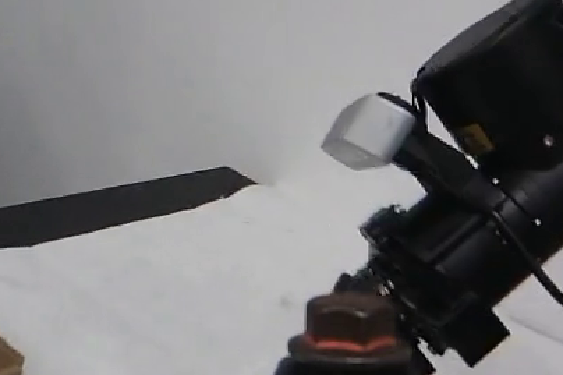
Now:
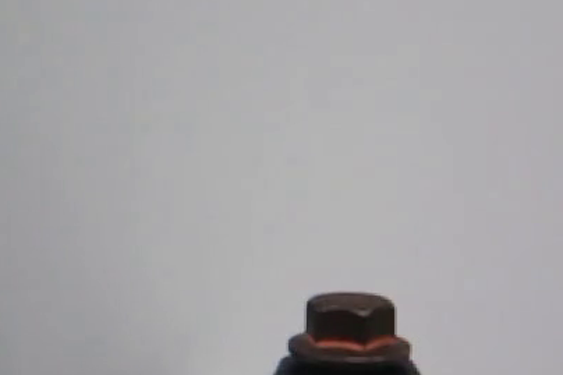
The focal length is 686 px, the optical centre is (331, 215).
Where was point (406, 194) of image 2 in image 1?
out of view
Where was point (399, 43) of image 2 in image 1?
out of view
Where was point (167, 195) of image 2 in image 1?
out of view
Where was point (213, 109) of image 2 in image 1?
out of view
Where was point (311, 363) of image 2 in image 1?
on the gripper
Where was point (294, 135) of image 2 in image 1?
out of view
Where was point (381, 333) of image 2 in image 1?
on the gripper
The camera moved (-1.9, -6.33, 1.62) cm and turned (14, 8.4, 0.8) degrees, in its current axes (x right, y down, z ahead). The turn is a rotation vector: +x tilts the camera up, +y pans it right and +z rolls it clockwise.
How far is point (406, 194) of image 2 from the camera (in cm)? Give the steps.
Same point in image 1: out of view, so can't triangulate
Depth by eye ≈ 69.7 cm
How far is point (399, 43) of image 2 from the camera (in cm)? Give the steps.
Same point in image 1: out of view, so can't triangulate
Depth by eye ≈ 68.5 cm
